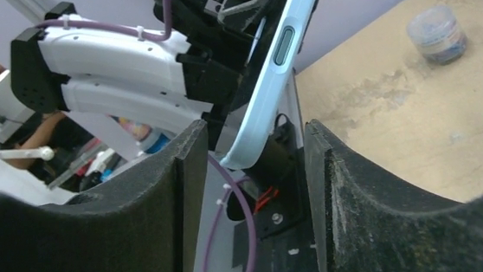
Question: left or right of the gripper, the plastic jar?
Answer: right

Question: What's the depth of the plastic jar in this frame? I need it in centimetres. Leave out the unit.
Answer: 45.7

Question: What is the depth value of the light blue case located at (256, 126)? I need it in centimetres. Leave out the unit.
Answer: 15.2

